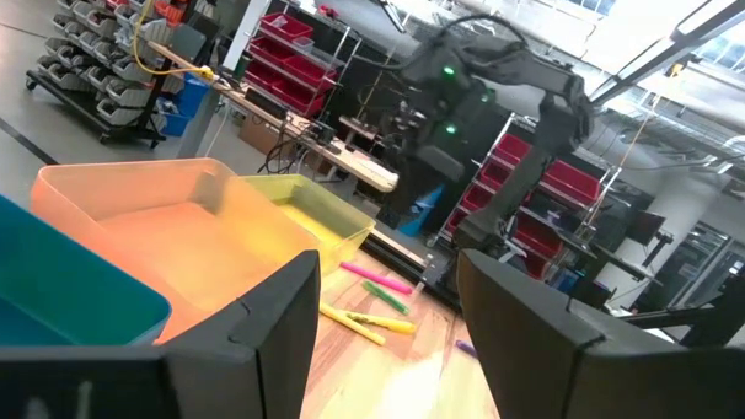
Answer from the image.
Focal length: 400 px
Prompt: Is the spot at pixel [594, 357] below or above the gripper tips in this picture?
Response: Below

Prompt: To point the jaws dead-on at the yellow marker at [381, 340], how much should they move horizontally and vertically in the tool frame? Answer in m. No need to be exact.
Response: 0.02 m right, 0.28 m down

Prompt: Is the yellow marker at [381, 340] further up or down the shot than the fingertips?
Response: Down

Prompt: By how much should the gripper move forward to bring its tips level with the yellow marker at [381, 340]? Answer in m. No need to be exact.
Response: Approximately 0.32 m

